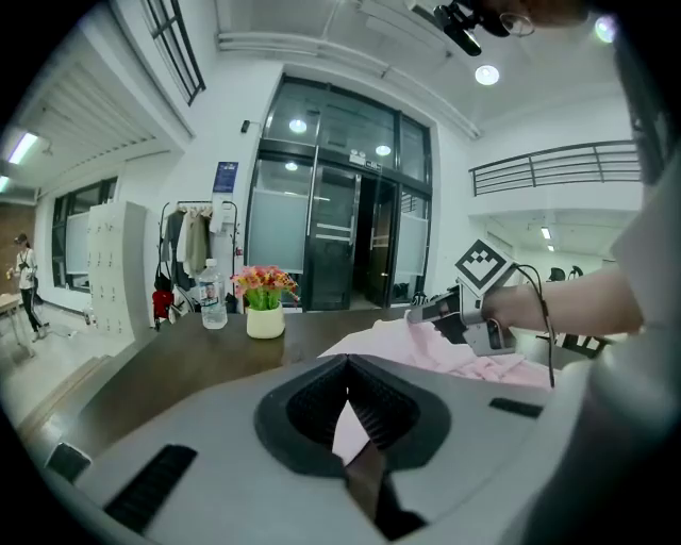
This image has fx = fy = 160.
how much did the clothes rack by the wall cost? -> i can't tell what it cost from a photo.
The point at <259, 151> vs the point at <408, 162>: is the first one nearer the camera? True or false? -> True.
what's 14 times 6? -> it's 84
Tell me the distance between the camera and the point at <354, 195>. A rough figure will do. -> Approx. 2.6 metres.
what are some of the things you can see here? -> flowers, bottle, pink fabric, clothes rack, lockers, table
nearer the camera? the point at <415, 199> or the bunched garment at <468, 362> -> The bunched garment at <468, 362>.
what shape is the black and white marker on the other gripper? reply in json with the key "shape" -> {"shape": "square"}
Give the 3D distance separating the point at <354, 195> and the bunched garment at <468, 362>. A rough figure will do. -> Approx. 2.8 metres.
